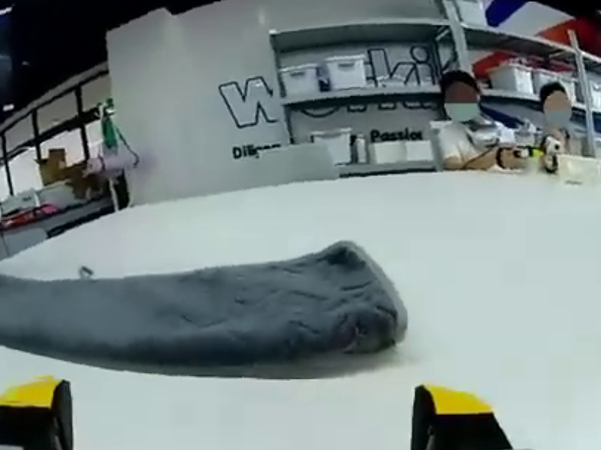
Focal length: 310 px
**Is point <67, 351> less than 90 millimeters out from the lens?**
no

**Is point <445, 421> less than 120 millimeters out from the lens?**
yes

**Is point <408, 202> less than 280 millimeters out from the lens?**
no

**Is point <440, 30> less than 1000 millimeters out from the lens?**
no

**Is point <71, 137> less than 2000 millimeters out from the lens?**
no

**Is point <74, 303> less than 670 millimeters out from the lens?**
yes

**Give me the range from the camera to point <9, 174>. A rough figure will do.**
3432 millimeters

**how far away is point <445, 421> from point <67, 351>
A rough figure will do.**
290 millimeters

